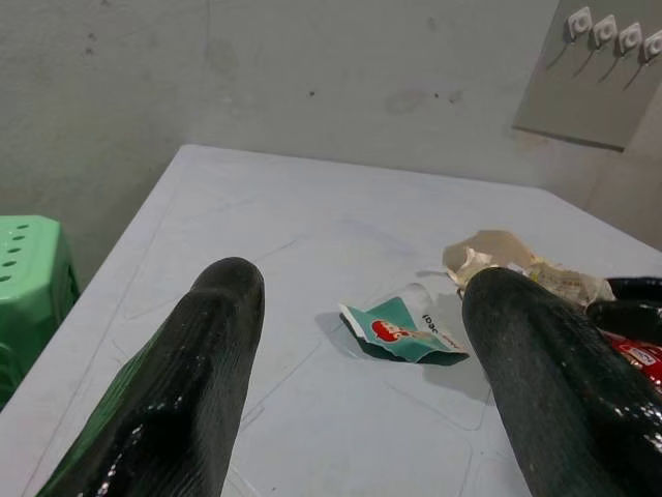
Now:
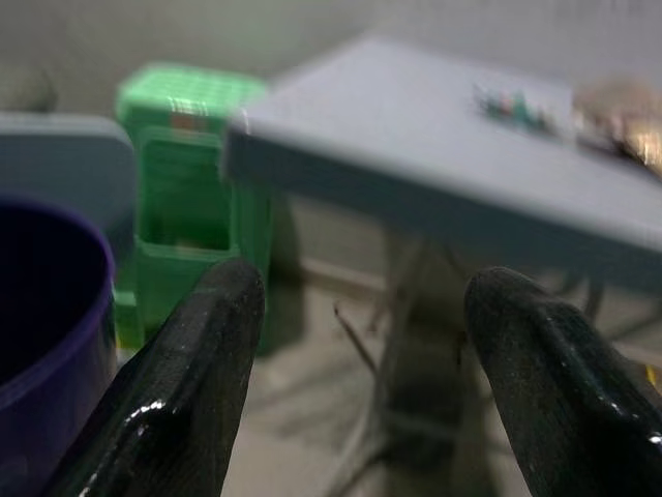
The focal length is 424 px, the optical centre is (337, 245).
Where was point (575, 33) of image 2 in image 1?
[410, 126]
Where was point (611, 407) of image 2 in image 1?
on the gripper
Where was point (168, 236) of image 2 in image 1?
out of view
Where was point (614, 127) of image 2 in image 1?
hidden
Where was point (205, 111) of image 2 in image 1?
out of view
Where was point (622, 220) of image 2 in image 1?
out of view
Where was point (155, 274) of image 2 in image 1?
out of view
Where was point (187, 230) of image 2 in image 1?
out of view
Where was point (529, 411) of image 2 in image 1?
on the gripper
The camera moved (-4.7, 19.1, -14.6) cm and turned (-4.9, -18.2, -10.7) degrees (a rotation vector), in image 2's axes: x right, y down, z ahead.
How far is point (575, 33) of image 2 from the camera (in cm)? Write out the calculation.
Match in image 1: (410, 126)
Lens distortion: small
Corrected for the turn = (410, 126) rotated by (4.9, 18.2, 10.7) degrees = (595, 100)
Disparity in y = 100 - 33 = 67 px
Pixels from centre = 100 - 245 = -145 px
Depth = (focal length * move down - pixels from centre * move ahead) / disparity = (424 * 19.1 - (-145) * (-14.6)) / 67 = (8098.4 - 2117) / 67 = 5981.4 / 67 = 89.3 cm
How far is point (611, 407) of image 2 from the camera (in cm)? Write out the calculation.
Match in image 1: it moves with the camera, so can't triangulate
Depth by eye ≈ 5.7 cm
